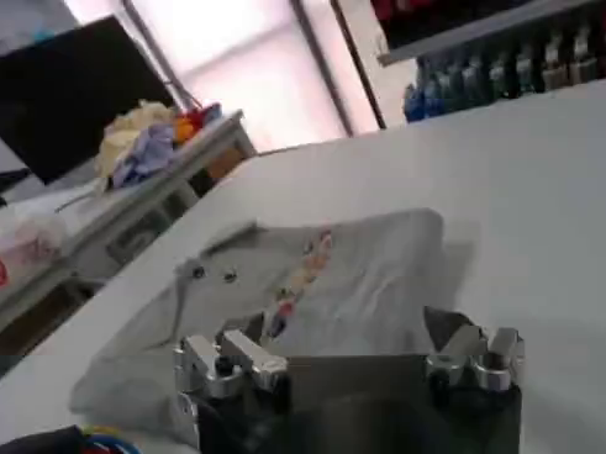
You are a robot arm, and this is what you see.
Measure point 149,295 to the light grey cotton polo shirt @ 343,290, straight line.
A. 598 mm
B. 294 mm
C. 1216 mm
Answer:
B
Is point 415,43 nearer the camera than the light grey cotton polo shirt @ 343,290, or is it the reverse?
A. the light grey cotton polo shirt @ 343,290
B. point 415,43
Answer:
A
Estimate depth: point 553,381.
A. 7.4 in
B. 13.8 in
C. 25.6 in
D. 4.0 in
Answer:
A
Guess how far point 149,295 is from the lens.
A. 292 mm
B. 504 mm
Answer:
B
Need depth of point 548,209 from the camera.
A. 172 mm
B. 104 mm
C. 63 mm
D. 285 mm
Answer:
D
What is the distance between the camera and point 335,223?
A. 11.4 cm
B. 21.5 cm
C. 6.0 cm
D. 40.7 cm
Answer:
D
